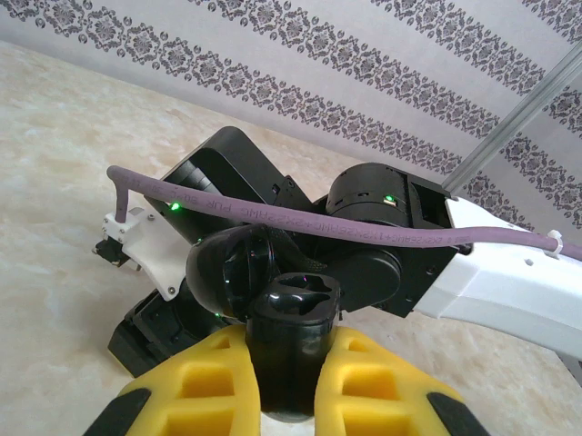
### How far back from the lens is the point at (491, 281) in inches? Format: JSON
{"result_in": 7.3}

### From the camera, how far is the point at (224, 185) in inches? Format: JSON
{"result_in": 7.9}

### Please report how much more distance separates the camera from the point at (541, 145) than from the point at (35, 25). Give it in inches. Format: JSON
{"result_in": 11.7}

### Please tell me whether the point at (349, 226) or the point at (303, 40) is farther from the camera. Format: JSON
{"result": "point at (303, 40)"}

